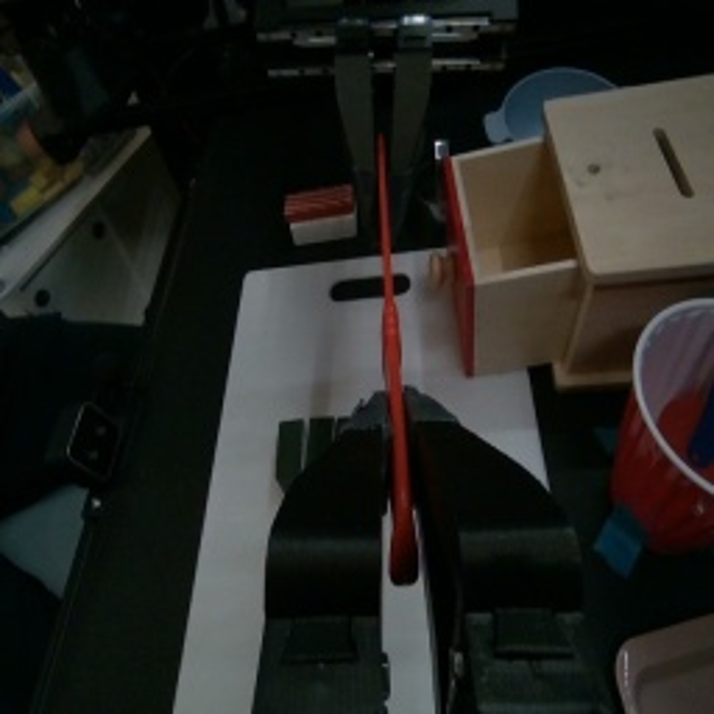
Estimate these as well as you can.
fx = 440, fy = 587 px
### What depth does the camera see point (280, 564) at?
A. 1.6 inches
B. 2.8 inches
B.

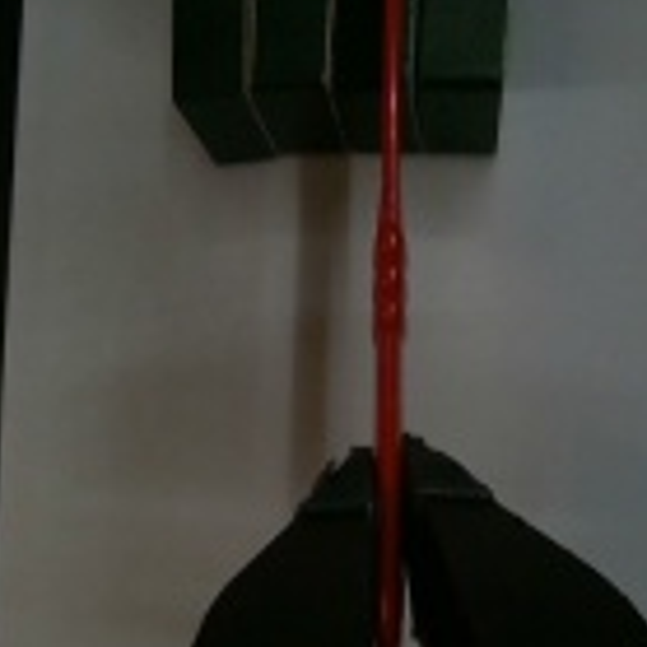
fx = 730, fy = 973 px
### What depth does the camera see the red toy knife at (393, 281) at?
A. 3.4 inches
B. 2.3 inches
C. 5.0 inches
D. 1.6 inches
C.

